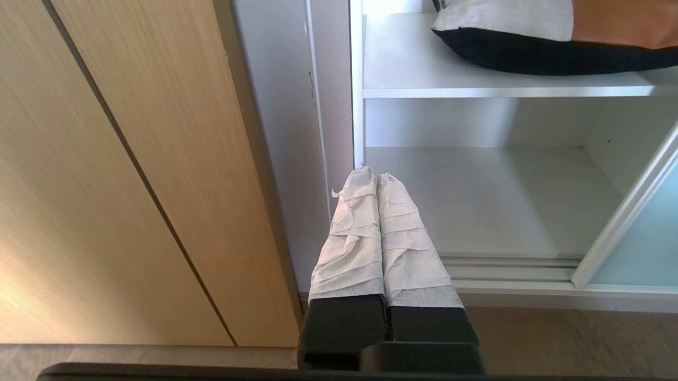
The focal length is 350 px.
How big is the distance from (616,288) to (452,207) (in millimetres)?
432

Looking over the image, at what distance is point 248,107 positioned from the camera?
42.0cm

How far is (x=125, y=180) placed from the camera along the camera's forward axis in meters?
0.474

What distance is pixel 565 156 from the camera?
1.197m

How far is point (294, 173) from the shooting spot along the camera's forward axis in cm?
60.1

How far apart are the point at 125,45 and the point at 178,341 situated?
70.7cm

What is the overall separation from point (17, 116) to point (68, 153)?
6.2 cm

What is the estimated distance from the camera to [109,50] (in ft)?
1.157

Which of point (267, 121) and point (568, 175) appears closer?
point (267, 121)

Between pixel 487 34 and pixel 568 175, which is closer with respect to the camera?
pixel 487 34

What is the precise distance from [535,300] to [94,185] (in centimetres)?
95.6

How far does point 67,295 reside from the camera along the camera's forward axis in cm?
69.2

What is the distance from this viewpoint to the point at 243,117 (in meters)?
0.401

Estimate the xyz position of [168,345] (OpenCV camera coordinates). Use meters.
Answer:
(-0.420, 0.365, 0.841)

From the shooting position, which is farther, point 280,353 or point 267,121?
point 280,353

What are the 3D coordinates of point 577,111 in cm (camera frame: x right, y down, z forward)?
(78.6, -28.2, 113.1)

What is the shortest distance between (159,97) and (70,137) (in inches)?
5.77

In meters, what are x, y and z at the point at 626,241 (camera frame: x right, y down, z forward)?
(0.594, 0.092, 0.710)

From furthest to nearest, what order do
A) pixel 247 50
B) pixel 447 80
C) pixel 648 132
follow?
pixel 648 132, pixel 447 80, pixel 247 50

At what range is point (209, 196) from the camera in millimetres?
487

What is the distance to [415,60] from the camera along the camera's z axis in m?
0.717

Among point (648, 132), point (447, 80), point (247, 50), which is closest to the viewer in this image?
point (247, 50)

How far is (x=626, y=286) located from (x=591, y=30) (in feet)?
2.029
